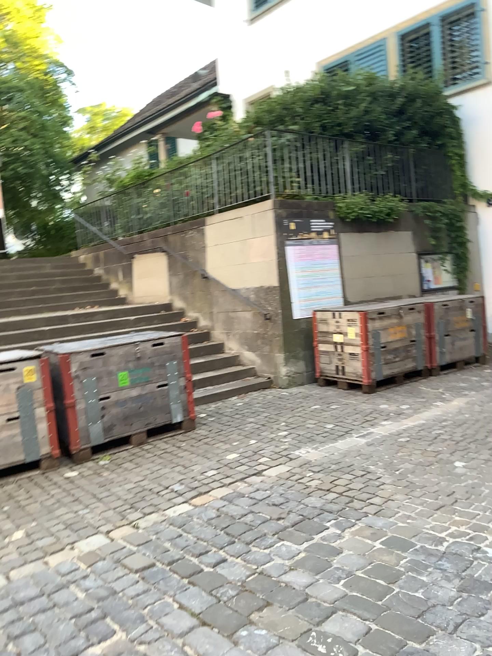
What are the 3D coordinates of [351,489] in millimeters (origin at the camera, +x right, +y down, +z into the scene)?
(676, 1073, 3471)

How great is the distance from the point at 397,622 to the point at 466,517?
0.98 m

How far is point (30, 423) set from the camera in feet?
14.5

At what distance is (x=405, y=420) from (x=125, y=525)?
2684mm

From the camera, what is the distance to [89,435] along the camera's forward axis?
473 centimetres

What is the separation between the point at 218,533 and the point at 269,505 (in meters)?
0.44

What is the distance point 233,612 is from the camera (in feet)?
7.46

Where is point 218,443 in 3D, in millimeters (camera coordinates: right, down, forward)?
(-239, 1082, 4816)

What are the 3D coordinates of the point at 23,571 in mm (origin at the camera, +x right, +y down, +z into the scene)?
(-1185, 1339, 2914)

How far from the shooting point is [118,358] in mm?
4879

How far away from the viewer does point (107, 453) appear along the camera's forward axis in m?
4.80

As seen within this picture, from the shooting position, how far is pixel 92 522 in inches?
136

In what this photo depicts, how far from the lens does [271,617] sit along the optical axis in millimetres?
2201

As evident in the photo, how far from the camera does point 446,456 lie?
3.85m

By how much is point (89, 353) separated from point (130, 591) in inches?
101

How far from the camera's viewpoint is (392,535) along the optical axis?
109 inches

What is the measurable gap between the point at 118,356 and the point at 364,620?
10.9 feet
